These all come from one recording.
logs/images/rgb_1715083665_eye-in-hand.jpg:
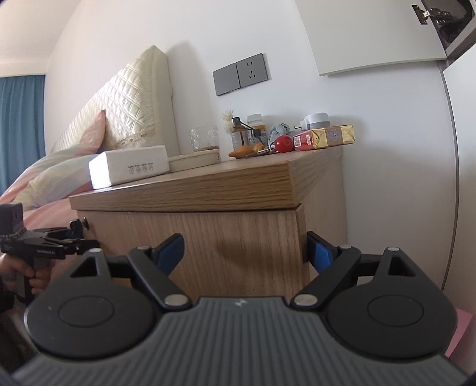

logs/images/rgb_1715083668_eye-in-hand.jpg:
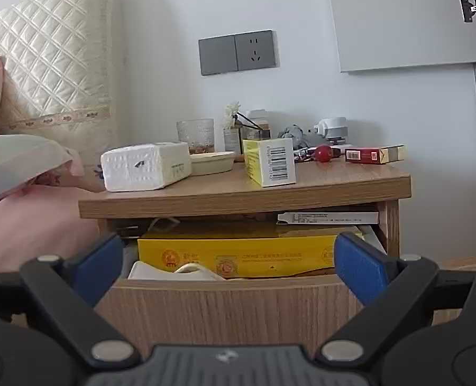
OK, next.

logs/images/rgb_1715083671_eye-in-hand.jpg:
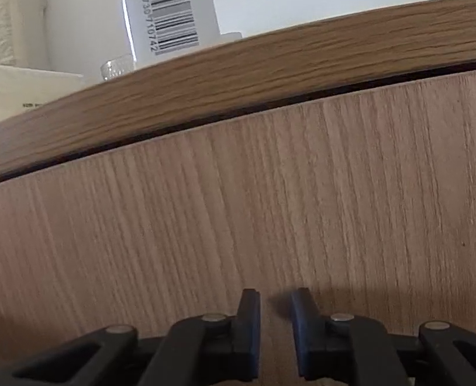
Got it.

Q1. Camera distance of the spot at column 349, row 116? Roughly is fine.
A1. 153 millimetres

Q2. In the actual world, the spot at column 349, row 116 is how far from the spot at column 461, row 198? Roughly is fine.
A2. 53 millimetres

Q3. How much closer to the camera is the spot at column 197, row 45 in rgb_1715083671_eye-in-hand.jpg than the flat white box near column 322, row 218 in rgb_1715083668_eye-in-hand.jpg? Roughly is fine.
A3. 319 millimetres

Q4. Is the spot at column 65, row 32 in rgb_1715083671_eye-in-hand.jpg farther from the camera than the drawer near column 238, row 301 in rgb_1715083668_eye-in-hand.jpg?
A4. Yes

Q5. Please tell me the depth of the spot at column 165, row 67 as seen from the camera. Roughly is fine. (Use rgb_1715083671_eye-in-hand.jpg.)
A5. 160 millimetres

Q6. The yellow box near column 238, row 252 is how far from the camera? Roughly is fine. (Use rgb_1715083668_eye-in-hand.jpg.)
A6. 466 millimetres

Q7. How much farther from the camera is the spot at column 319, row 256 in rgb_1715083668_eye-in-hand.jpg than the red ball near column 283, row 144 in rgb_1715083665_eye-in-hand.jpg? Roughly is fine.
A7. 107 millimetres

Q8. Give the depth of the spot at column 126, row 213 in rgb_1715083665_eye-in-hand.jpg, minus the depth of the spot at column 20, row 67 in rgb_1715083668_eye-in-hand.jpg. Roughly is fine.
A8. -589 millimetres

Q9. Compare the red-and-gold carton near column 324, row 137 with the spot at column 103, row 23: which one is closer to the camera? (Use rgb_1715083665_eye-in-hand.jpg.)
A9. The red-and-gold carton near column 324, row 137

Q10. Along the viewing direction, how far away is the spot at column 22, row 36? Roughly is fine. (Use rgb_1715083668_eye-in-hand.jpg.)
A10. 794 millimetres

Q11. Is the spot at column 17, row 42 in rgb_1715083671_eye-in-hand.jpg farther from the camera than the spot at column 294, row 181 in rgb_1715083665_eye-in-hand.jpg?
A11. Yes

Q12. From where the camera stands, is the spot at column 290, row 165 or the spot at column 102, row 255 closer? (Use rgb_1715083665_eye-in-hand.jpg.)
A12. The spot at column 102, row 255

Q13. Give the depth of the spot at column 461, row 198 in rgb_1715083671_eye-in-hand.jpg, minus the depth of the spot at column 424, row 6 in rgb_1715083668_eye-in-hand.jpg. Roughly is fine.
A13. -583 millimetres

